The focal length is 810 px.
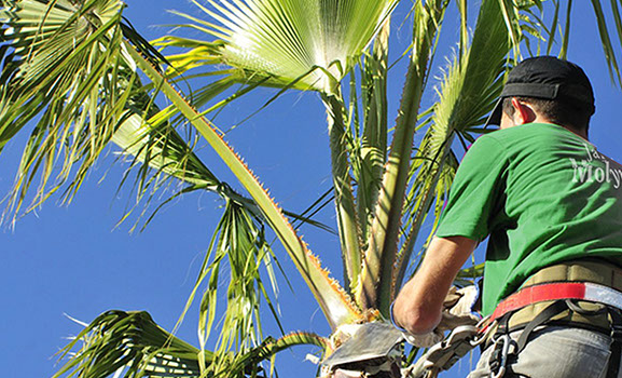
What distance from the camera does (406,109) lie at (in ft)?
15.0

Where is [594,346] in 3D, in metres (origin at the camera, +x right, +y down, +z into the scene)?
(0.57, 0.31, 1.61)

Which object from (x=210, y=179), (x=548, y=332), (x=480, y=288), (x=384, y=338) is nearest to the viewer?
(x=548, y=332)

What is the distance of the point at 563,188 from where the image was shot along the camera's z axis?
178 centimetres

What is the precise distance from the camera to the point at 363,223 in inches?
177

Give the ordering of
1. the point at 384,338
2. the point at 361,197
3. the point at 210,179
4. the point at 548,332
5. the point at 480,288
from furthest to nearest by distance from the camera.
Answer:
1. the point at 210,179
2. the point at 361,197
3. the point at 384,338
4. the point at 480,288
5. the point at 548,332

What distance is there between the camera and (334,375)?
3.68 metres

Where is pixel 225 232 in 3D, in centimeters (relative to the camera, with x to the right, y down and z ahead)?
(-54, 28, 520)

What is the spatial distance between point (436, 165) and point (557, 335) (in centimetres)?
410

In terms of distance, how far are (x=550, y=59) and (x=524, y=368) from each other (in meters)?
0.86

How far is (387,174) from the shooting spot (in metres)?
4.34

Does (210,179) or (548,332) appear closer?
(548,332)

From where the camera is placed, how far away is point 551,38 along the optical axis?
3.85 metres

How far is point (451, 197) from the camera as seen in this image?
75.1 inches

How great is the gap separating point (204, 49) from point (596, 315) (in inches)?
154

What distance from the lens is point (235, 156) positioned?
15.2 feet

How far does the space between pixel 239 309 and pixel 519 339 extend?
3.24 metres

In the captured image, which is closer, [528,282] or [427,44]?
[528,282]

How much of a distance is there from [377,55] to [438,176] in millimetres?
853

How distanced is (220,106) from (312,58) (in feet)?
2.49

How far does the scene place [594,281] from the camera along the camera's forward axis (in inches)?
65.9

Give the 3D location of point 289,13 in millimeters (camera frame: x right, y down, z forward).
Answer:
(-128, -1045, 4854)

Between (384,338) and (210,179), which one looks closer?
(384,338)
